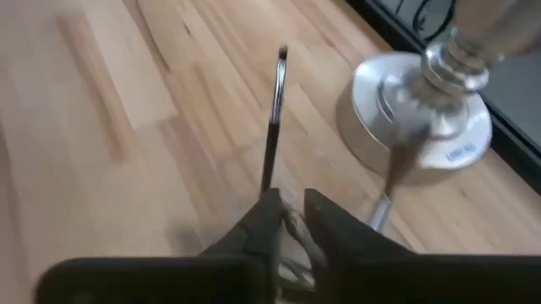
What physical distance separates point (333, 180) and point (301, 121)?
2.52 inches

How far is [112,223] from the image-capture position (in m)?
0.202

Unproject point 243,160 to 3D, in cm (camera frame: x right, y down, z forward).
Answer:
(-2.2, 0.5, 23.6)

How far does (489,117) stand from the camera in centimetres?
23.7

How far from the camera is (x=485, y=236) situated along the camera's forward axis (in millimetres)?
225

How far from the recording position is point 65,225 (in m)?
0.198

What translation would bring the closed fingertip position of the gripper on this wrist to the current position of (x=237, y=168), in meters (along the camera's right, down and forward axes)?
(-0.036, -0.006, 0.122)

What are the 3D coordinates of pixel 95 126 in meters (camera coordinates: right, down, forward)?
(-0.150, -0.024, 0.237)

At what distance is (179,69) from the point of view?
0.274 m

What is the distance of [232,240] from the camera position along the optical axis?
6.5 cm

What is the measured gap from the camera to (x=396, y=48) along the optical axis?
31.4cm

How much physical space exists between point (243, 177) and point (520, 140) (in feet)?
0.847

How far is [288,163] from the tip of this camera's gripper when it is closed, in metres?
0.130

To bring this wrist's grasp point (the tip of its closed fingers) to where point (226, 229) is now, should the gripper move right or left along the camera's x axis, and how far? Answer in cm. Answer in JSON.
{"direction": "left", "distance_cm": 4.2}

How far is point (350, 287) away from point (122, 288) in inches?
1.93

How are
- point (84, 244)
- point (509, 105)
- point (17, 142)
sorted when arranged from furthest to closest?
point (509, 105), point (17, 142), point (84, 244)

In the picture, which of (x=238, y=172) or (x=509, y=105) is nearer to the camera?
(x=238, y=172)

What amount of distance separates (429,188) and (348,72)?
0.466ft

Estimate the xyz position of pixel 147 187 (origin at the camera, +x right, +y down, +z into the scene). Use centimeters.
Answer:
(-9.5, 2.7, 21.6)

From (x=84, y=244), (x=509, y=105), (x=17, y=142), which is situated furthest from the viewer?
(x=509, y=105)

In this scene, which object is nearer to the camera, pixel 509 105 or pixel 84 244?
pixel 84 244

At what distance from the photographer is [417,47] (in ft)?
0.973

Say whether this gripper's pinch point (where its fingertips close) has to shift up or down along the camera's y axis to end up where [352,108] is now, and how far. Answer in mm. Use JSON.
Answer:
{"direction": "up", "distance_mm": 57}

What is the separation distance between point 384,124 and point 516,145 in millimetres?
137

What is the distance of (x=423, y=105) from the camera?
0.209 m

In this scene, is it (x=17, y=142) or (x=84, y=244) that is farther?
(x=17, y=142)
